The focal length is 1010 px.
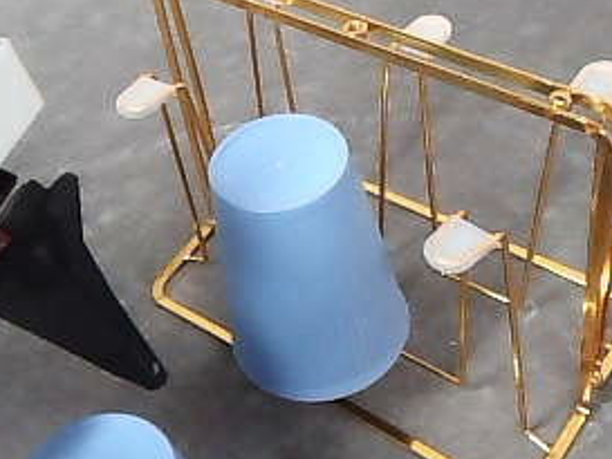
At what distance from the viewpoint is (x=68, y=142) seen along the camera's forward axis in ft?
2.11

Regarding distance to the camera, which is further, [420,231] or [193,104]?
[420,231]

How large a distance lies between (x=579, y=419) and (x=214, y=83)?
326 mm

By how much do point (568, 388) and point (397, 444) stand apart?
0.08 m

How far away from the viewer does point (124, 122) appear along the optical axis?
647 mm

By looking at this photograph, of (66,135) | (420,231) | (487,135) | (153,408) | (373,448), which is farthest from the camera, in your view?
(66,135)

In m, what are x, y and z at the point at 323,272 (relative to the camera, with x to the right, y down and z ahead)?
(0.007, 0.017, 0.395)

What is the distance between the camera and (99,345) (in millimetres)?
345

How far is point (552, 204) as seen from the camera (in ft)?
1.81

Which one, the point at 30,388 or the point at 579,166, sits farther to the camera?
the point at 579,166

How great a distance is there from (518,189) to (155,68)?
0.867 ft

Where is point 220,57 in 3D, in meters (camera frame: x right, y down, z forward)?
(-0.058, -0.117, 0.678)

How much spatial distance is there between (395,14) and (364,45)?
0.30 m

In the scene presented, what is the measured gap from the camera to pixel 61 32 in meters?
0.72

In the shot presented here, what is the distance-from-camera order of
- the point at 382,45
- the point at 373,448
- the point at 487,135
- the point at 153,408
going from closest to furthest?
the point at 382,45, the point at 373,448, the point at 153,408, the point at 487,135

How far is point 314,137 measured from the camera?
1.296 ft

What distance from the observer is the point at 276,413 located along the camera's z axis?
489mm

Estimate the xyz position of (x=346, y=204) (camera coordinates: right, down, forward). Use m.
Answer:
(0.015, -0.010, 0.388)

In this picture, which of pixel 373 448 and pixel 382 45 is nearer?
pixel 382 45

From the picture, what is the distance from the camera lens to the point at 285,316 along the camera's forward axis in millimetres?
409

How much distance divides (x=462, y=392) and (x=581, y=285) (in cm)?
8.6

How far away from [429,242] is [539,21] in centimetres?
34.4

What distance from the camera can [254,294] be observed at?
0.41 meters
